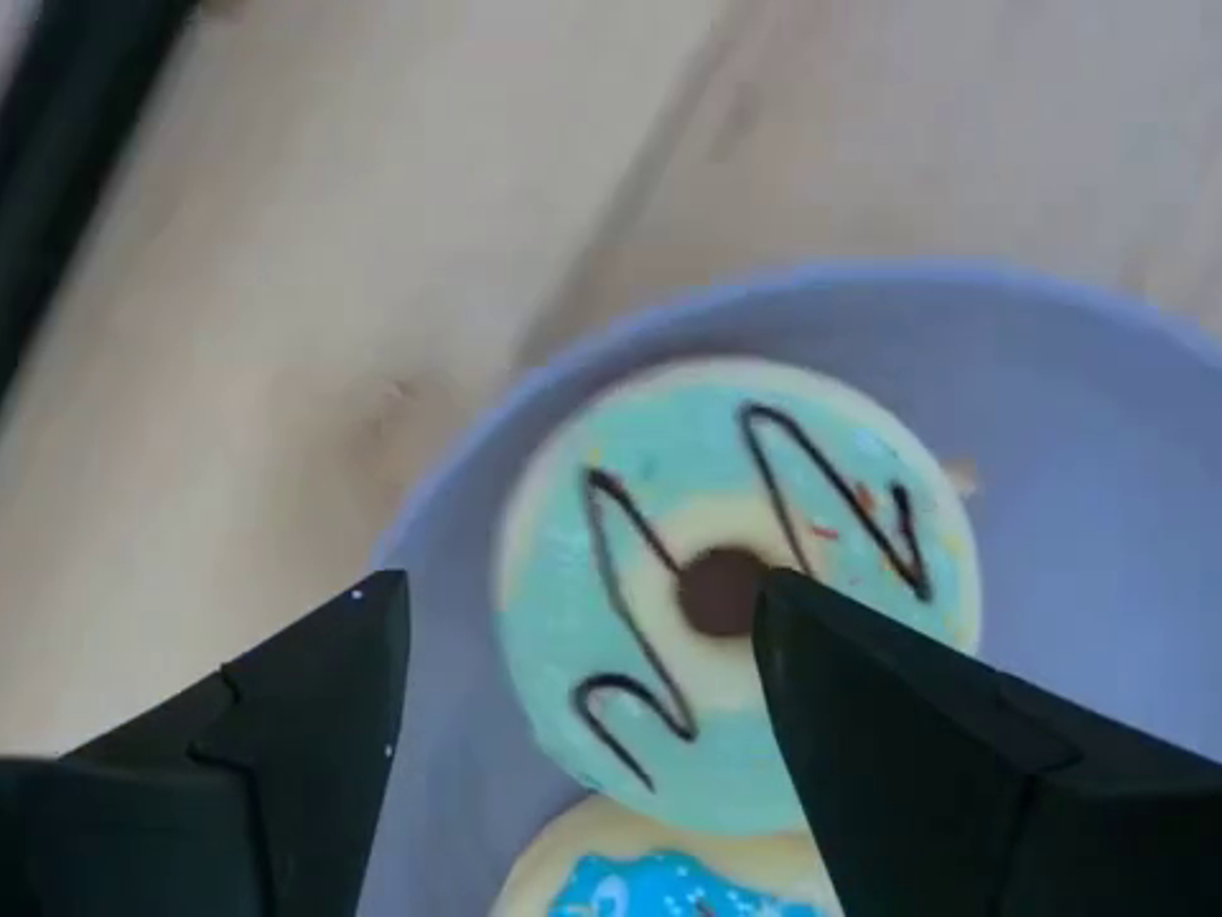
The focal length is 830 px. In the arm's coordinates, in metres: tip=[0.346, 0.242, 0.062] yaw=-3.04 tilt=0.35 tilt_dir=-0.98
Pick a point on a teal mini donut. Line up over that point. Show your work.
Teal mini donut: pixel (729, 469)
Spot straight below the gripper: (601, 585)
Error right in the picture ≈ 0.020 m
Error up in the picture ≈ 0.019 m
Picture right, in the arm's axes = (cos(yaw), sin(yaw)) = (cos(-3.04), sin(-3.04)) = (-0.995, -0.101)
Picture up, in the arm's axes = (-sin(yaw), cos(yaw)) = (0.101, -0.995)
Move = error right · picture right + error up · picture up = 0.020 · (-0.995, -0.101) + 0.019 · (0.101, -0.995) = (-0.018, -0.021) m
Target = tip + move = (0.346, 0.242) + (-0.018, -0.021) = (0.328, 0.221) m
Distance to move = √((-0.018)² + (-0.021)²) = 0.028 m
Lined up before moving (within 0.02 m)? 0.028 ≥ 0.02, so no
